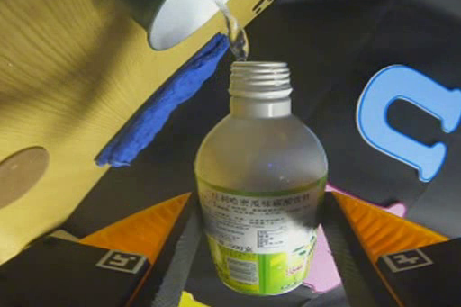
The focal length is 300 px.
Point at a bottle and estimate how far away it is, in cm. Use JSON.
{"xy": [261, 158], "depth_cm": 11.5}
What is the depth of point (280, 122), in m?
0.124
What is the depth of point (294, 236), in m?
0.122
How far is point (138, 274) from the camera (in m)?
0.072
